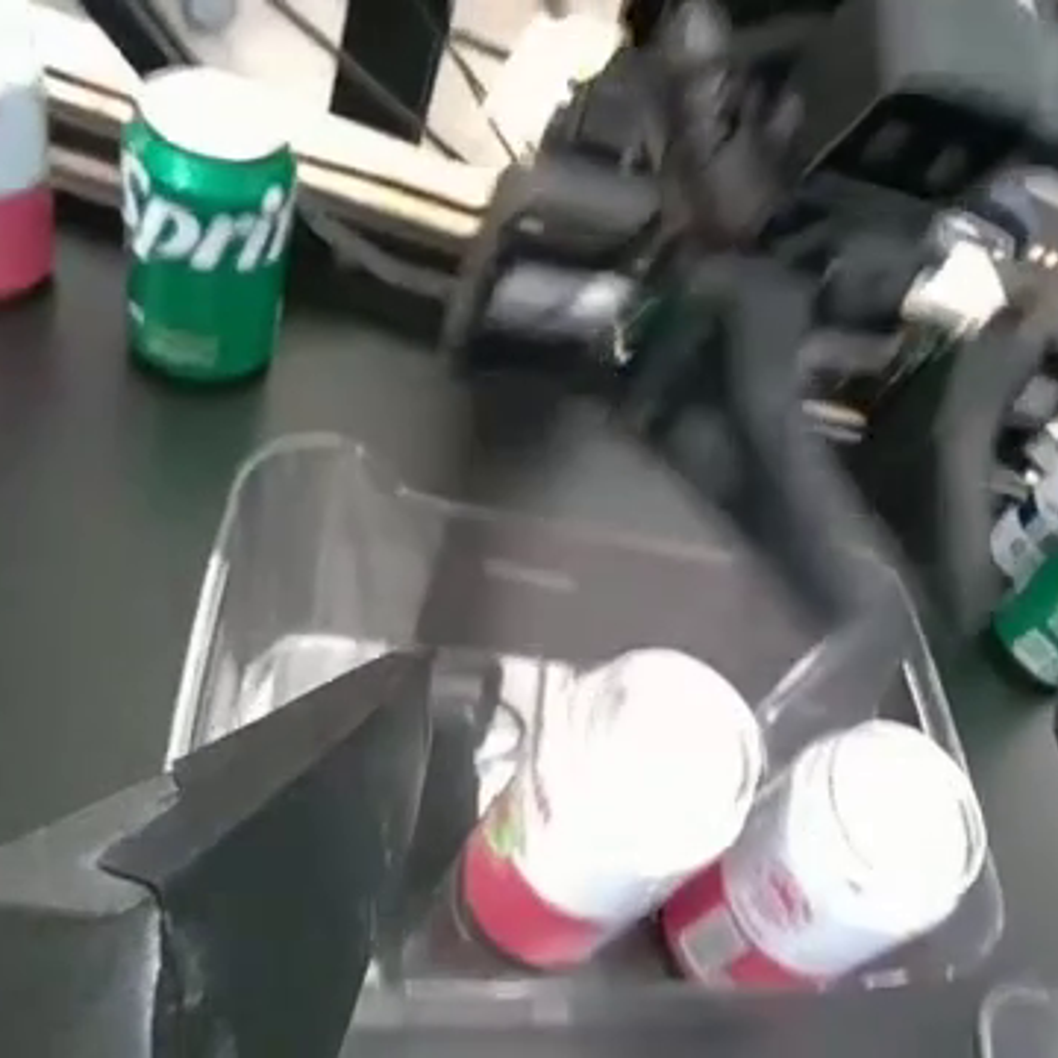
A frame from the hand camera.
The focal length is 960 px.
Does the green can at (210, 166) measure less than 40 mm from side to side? No
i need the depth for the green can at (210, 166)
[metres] ~0.36 m
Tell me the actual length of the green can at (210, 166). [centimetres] ~13 cm
